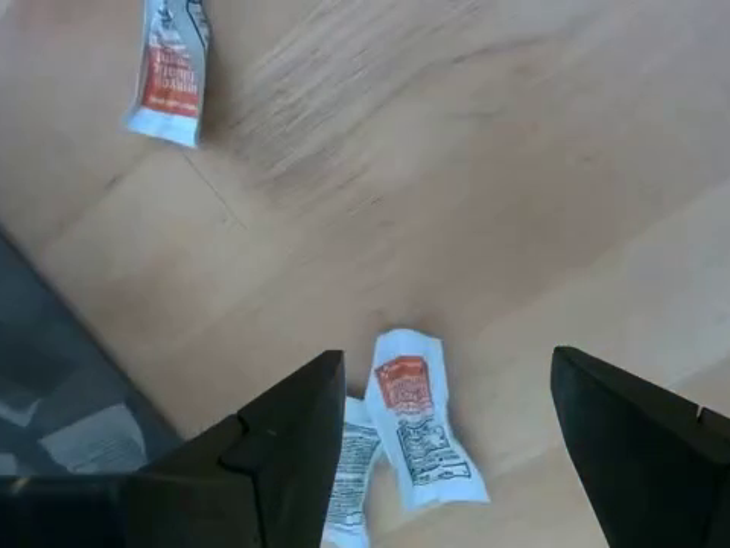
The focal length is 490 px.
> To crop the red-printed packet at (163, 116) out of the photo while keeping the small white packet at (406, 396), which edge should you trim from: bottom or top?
Top.
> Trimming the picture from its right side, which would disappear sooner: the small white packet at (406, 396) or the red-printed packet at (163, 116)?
The small white packet.
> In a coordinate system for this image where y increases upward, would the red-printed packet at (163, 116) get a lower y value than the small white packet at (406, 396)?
No.
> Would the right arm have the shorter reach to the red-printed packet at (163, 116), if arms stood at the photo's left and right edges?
No.
